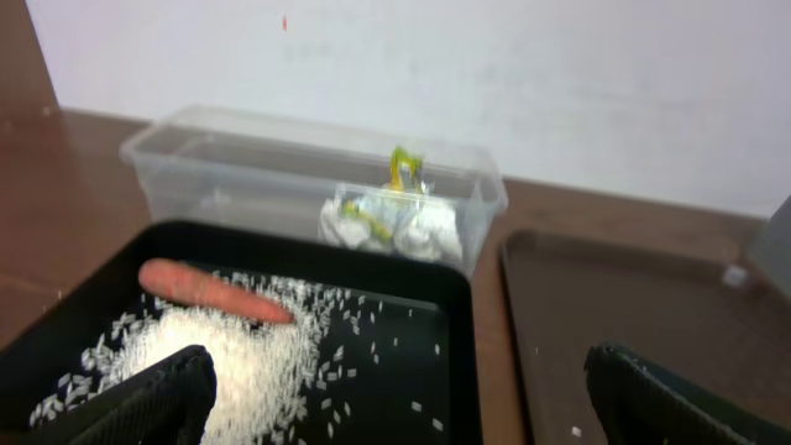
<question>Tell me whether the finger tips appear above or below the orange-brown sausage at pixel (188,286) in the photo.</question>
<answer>below</answer>
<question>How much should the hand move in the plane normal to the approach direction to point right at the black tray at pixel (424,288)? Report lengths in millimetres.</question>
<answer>23 mm right; 133 mm down</answer>
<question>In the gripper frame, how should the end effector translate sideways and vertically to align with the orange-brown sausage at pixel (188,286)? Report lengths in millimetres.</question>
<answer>160 mm left; 105 mm down</answer>
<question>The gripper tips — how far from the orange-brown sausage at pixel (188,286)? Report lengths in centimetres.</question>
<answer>26.4 cm</answer>
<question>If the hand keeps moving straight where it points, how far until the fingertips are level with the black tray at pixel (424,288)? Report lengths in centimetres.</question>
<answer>21.9 cm</answer>
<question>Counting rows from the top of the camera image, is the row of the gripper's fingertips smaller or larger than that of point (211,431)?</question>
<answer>smaller</answer>
